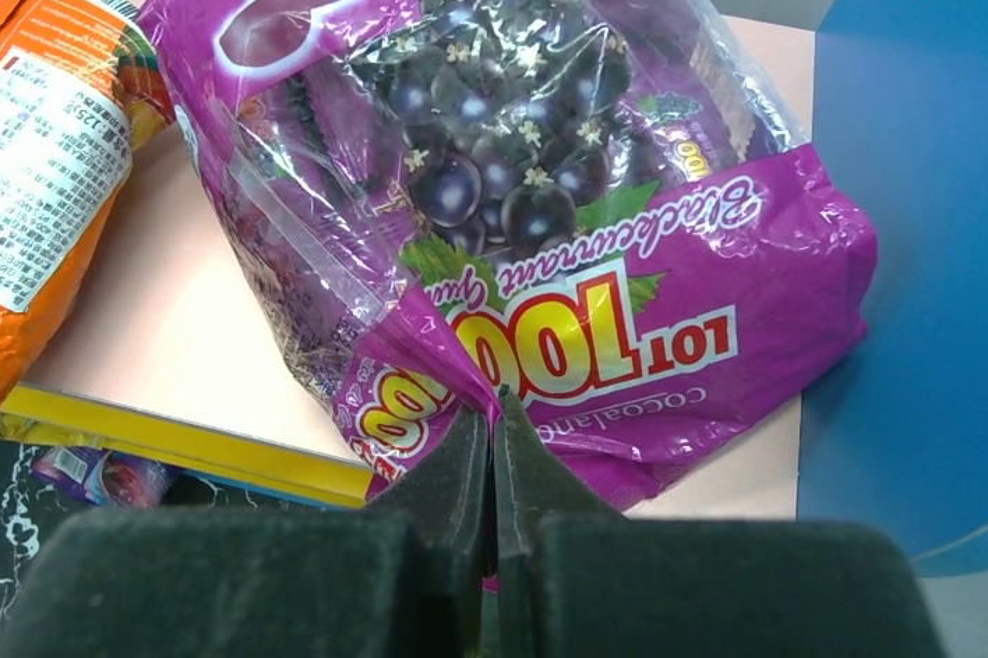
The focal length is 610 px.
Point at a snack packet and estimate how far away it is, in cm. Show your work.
Position in the image: (533, 208)
Opposite edges: (235, 248), (874, 248)
Apparent span = 874 - 235 = 639 px
Actual span ≈ 14.5 cm
Depth = focal length × actual span / apparent span = 610 × 14.5 / 639 = 13.8 cm
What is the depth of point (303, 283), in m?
0.13
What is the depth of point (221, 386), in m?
0.17
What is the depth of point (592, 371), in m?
0.14
